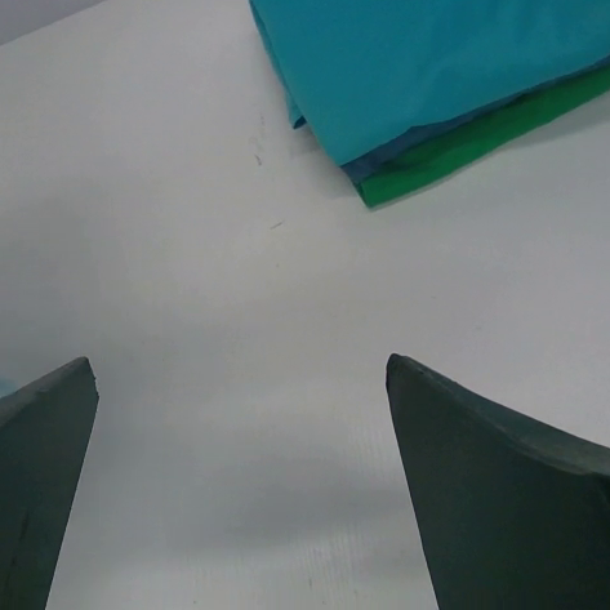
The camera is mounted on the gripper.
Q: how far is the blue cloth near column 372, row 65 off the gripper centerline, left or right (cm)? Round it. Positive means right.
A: +8
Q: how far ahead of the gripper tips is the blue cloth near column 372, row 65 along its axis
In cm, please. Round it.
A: 24
